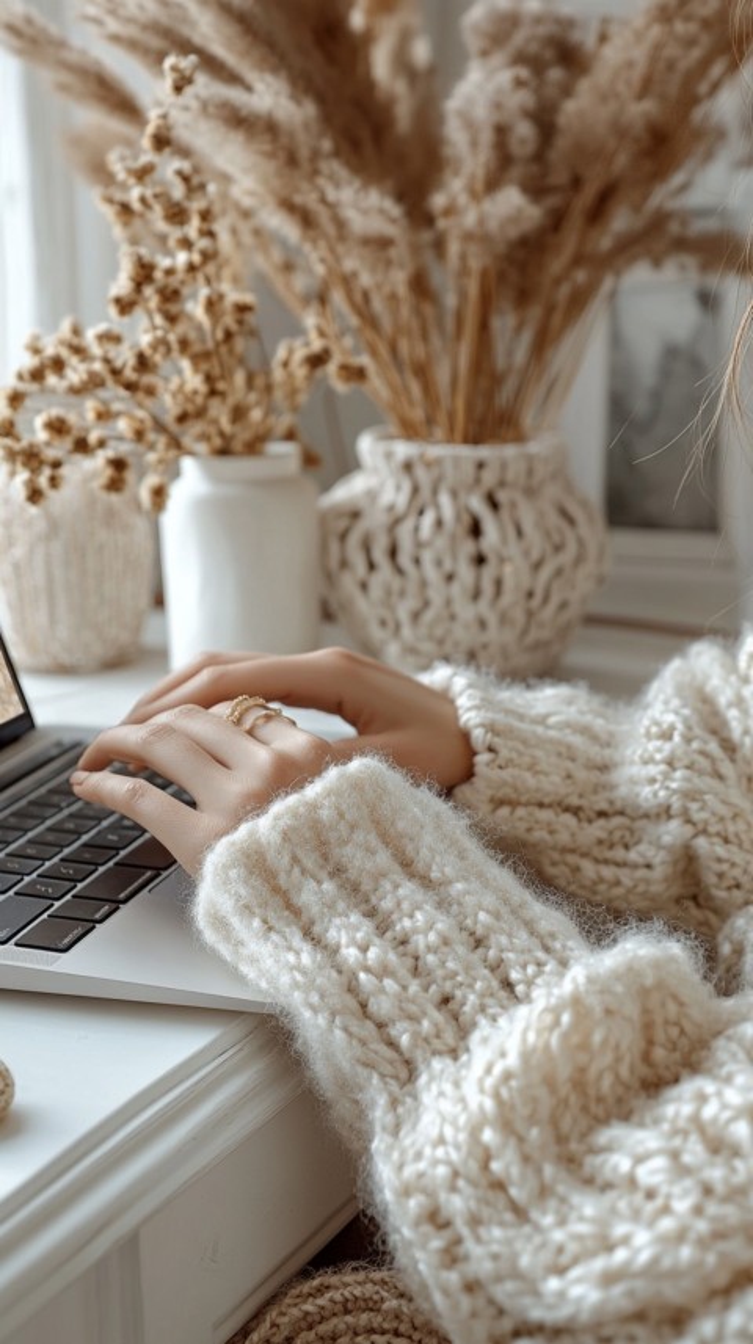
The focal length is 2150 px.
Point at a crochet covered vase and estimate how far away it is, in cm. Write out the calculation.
Pixel: (461, 552)
Endpoints: (323, 537), (603, 568)
Size in pixels = √((603 - 323)² + (568 - 537)²) = 282 px
Actual size ≈ 18.0 cm
Distance = focal length · actual size / size in pixels = 2150 · 18.0 / 282 = 137.2 cm
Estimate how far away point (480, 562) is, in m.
1.375
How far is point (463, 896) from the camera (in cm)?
93.1
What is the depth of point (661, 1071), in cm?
87.2
